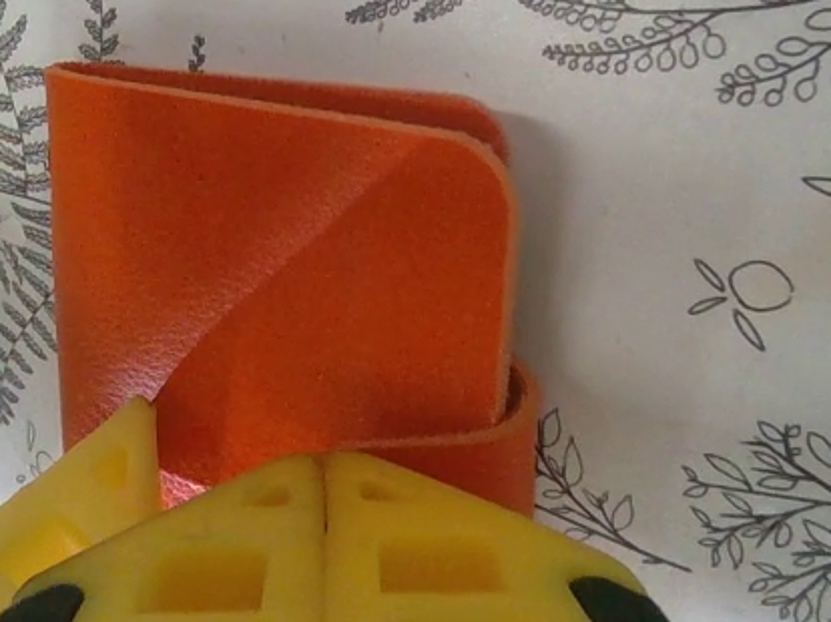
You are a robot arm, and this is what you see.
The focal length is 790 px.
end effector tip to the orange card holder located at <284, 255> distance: 3 cm
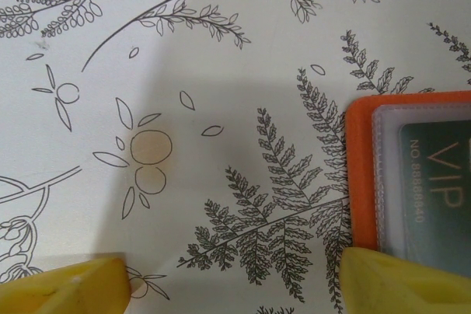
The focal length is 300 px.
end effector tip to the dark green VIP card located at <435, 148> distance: 7 cm
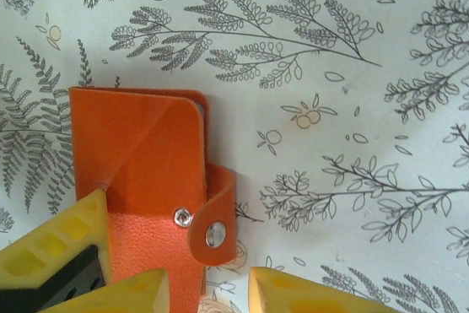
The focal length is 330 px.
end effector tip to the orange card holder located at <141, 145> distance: 7 cm
